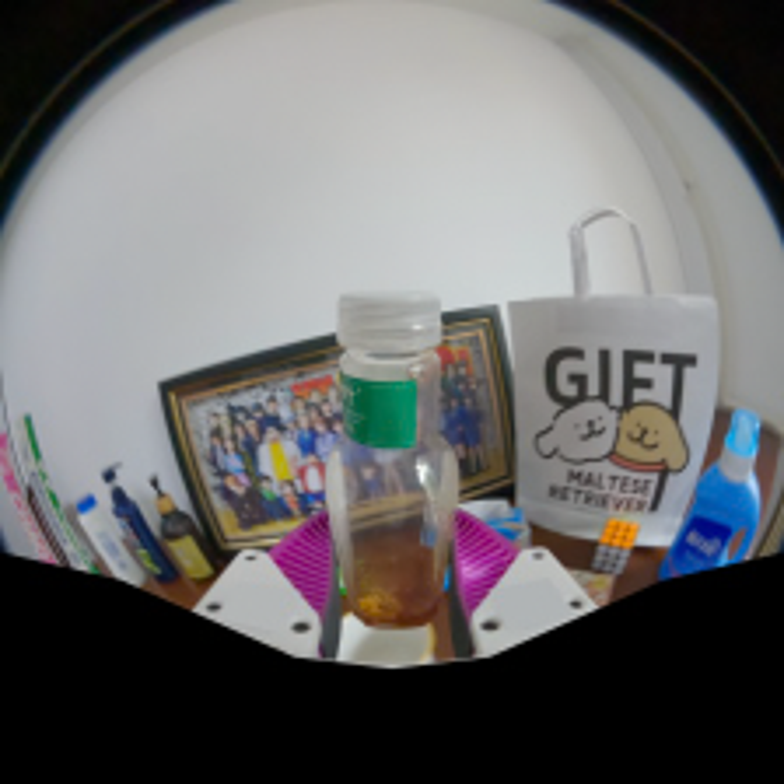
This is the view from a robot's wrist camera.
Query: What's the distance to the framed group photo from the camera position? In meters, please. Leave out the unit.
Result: 0.455
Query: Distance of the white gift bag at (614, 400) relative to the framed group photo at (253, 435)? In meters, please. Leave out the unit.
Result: 0.519
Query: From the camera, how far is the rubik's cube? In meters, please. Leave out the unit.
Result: 0.273
